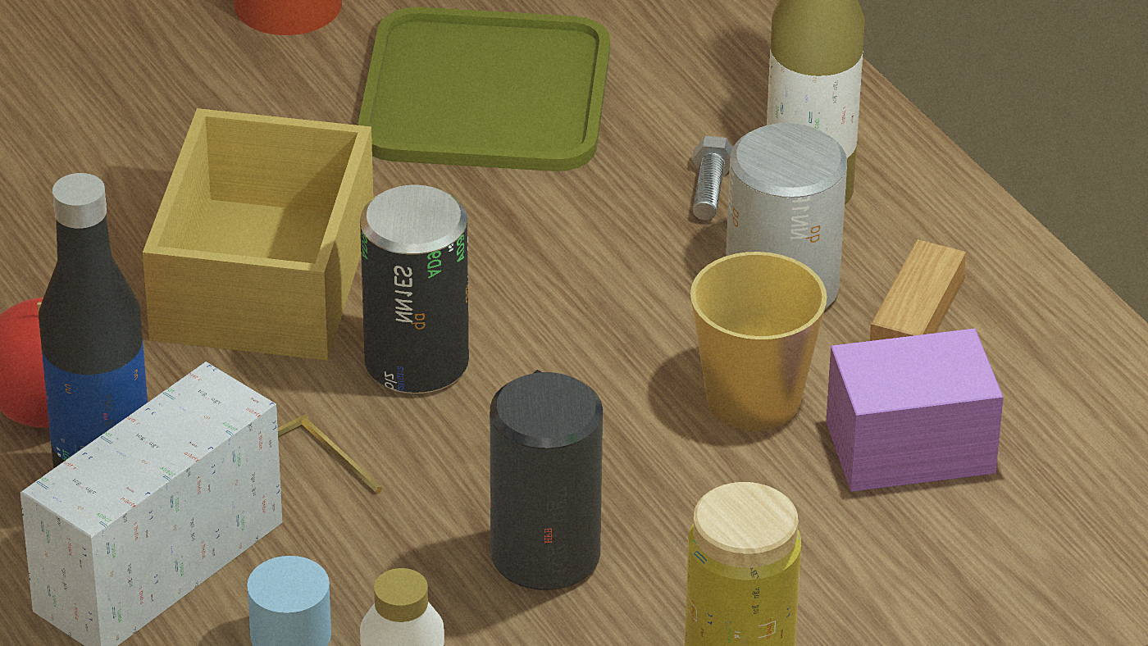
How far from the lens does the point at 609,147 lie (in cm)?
281.7

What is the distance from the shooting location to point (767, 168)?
262.4 cm

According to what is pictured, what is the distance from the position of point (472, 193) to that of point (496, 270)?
8.2 cm

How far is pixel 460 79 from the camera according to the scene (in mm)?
2868

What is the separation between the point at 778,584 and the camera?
93.27 inches

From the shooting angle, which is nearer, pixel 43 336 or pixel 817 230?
pixel 43 336

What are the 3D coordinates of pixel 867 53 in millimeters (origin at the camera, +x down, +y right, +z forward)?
(-258, 282, 4005)

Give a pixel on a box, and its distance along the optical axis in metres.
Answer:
[152, 507], 2.417 metres

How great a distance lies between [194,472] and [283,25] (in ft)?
1.820

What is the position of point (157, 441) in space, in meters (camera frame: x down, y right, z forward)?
(0.069, -0.243, 2.443)

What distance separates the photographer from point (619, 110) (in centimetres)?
284.9

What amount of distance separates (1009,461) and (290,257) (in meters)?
0.492

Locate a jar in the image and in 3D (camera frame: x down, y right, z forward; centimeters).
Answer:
(743,568), at (13.9, 9.6, 235.9)

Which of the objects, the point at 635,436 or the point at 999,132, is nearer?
the point at 635,436

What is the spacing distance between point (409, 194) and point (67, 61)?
1.328ft

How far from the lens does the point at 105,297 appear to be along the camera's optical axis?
8.006 feet

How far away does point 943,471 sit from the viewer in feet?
8.406

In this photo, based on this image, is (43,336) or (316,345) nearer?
(43,336)

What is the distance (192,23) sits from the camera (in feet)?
9.581
